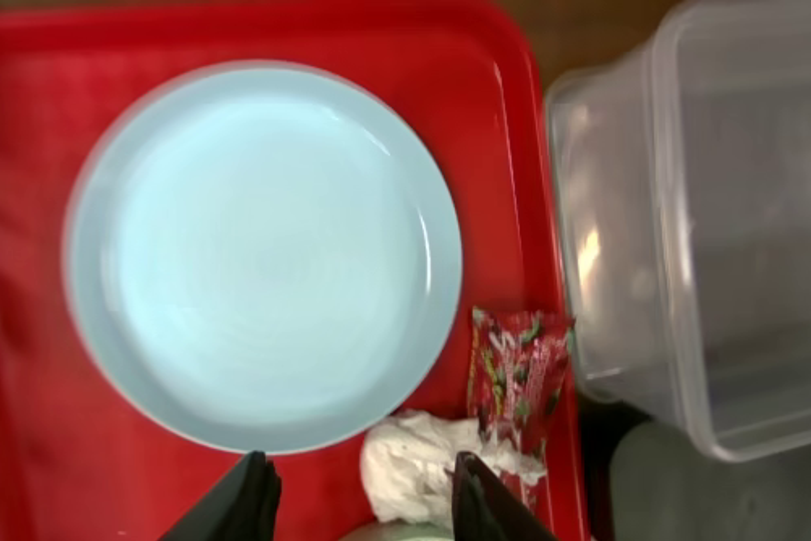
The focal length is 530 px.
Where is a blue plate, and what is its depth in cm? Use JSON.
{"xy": [264, 251], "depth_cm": 26.8}
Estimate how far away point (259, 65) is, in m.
0.250
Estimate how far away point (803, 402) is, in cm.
24.6
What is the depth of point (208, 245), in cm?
26.1
